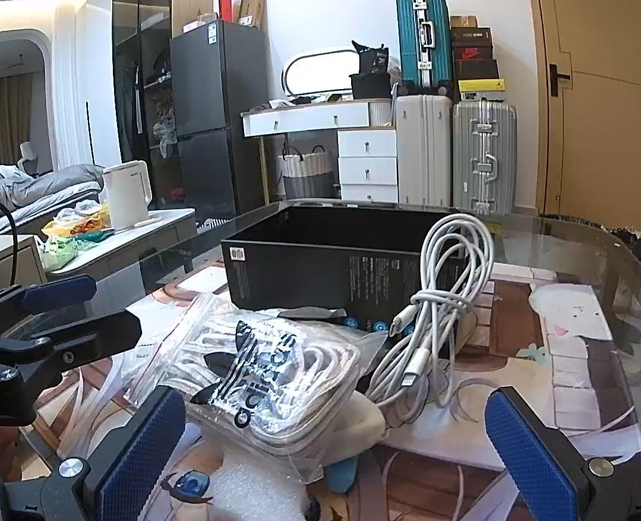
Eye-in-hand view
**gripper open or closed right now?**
It's open, with the blue-padded jaws spread wide apart.

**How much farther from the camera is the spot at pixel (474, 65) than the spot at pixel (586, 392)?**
That's about 149.8 centimetres.

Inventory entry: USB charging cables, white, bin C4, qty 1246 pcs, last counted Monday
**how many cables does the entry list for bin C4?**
1246 pcs

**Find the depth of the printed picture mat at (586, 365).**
Around 20.1 centimetres.

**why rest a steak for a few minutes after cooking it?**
Resting helps the meat hold on to its juices, so less runs out when you cut it.

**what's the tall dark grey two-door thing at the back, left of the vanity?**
It looks like a refrigerator.

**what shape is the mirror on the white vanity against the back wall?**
It's a wide rectangle with rounded corners.

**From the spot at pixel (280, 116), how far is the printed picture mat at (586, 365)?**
~219.7 centimetres

